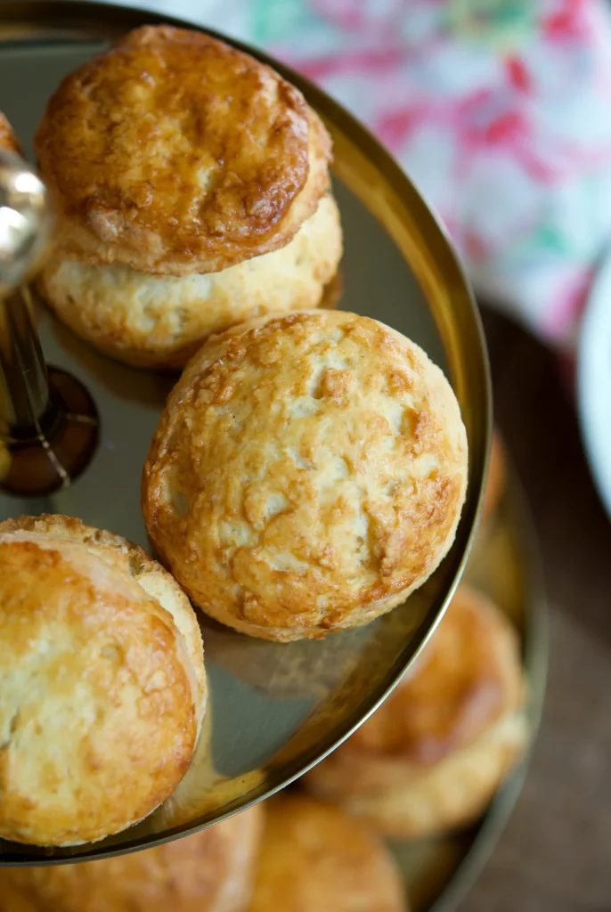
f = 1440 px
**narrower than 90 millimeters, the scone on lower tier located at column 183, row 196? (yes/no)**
Yes.

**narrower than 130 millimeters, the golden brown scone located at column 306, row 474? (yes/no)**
Yes.

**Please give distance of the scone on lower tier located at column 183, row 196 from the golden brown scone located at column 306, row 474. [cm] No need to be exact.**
6

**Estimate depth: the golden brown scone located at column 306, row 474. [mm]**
265

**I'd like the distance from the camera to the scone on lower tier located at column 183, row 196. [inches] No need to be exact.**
11

